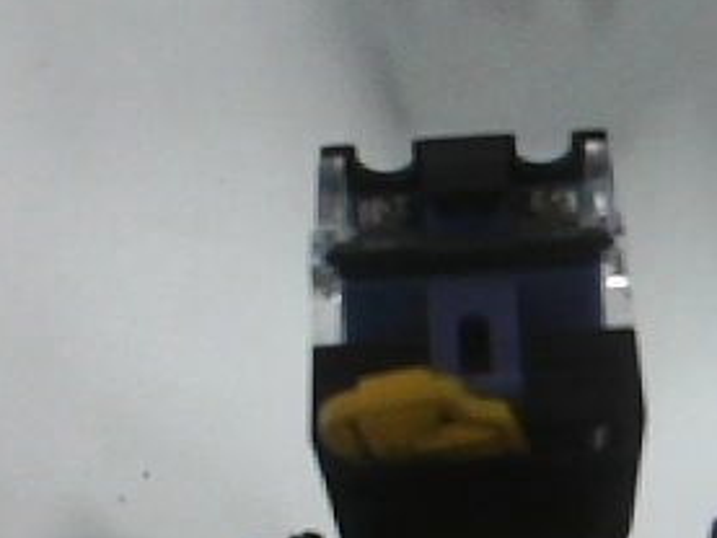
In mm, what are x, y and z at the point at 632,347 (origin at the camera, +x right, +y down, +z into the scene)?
(23, 7, 105)

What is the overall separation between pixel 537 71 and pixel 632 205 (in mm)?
22

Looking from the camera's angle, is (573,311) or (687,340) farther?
(687,340)

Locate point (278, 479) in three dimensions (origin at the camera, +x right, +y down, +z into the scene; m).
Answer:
(-0.013, 0.034, 0.206)

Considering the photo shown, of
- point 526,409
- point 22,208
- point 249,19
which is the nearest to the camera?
point 526,409

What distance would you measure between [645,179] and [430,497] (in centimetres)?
7.2

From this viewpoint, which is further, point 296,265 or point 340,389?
point 296,265

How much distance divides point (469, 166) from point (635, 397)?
0.090 feet

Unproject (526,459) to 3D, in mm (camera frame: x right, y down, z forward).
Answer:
(14, 16, 102)

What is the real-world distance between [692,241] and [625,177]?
0.042 ft

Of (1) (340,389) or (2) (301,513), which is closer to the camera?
(1) (340,389)

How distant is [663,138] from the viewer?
0.519ft

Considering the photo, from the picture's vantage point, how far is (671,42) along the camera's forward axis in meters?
0.152

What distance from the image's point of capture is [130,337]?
7.80 inches

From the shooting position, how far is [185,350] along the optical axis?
0.647 ft

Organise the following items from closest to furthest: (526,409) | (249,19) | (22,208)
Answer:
(526,409) → (249,19) → (22,208)

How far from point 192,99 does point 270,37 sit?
15 millimetres

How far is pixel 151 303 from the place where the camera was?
0.636 ft

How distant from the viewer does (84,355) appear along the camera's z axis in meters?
0.202

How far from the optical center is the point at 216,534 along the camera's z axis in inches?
8.51

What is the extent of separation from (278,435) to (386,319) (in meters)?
0.096

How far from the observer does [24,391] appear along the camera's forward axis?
0.210 metres

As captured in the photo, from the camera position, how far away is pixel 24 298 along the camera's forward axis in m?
0.200
